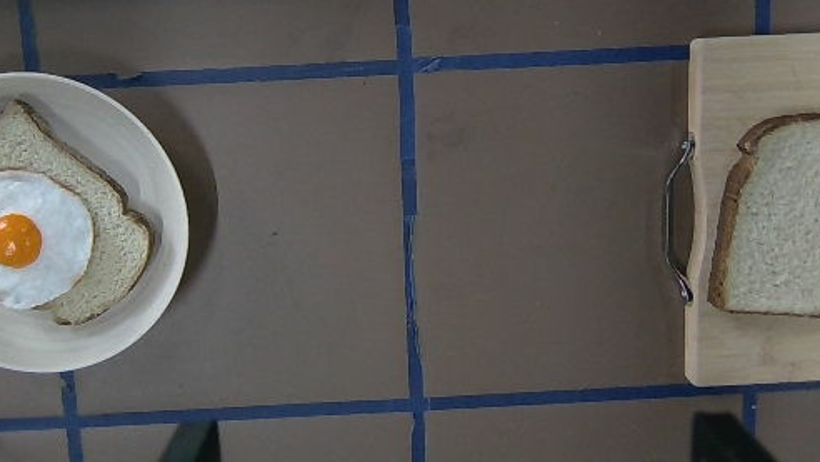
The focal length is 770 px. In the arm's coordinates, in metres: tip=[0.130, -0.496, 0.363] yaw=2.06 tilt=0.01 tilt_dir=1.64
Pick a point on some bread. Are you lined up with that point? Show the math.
Bread: at (807, 197)
Where the gripper would land: (407, 189)
Error right in the picture ~ 0.260 m
Error up in the picture ~ -0.007 m
Picture right, in the arm's axes = (cos(yaw), sin(yaw)) = (cos(2.06), sin(2.06)) = (-0.470, 0.883)
Picture up, in the arm's axes = (-sin(yaw), cos(yaw)) = (-0.883, -0.470)
Move = error right * picture right + error up * picture up = 0.260 * (-0.470, 0.883) + (-0.007) * (-0.883, -0.470) = (-0.116, 0.233) m
Goal = tip + move = (0.130, -0.496) + (-0.116, 0.233) = (0.014, -0.263) m
Distance to move = sqrt((-0.116)**2 + 0.233**2) = 0.260 m
Lined up (within 0.02 m)? 0.260 >= 0.02, so no
